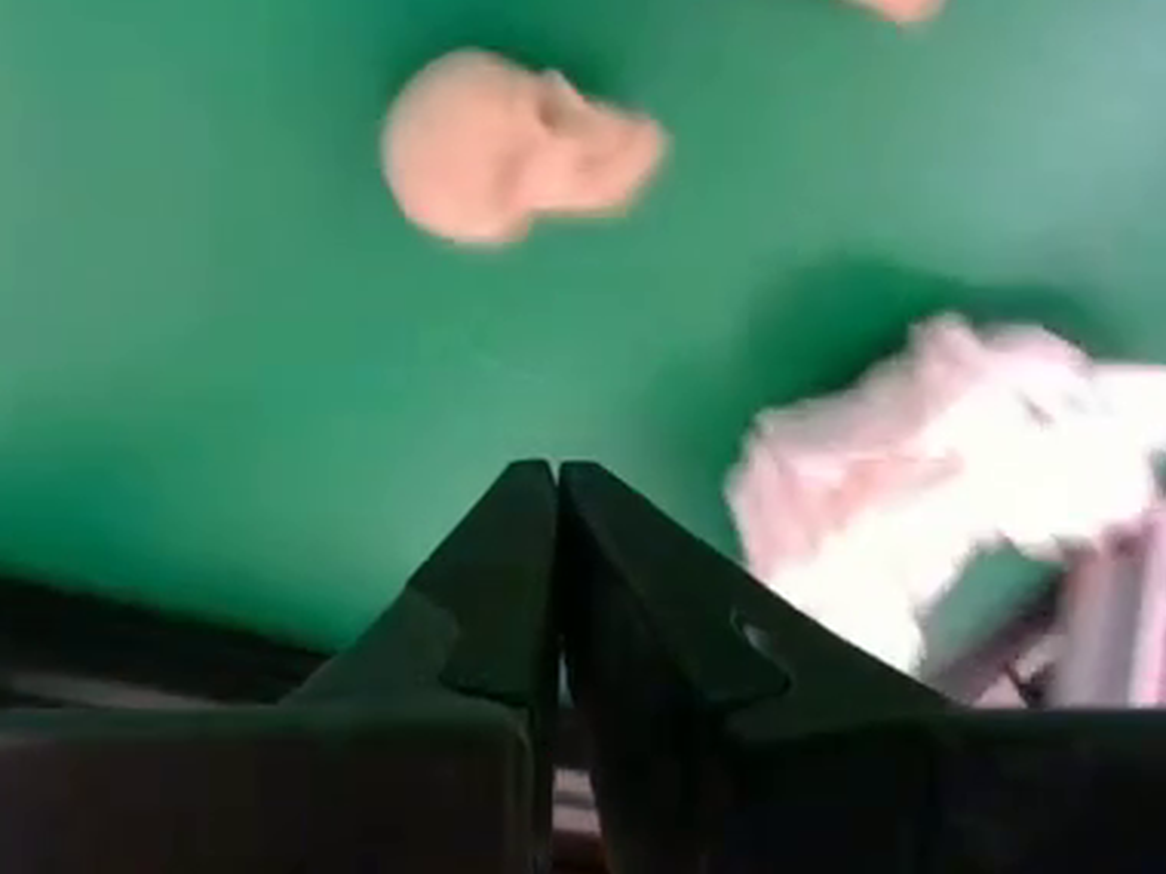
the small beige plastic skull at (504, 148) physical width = 24 millimetres
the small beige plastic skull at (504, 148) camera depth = 123 millimetres
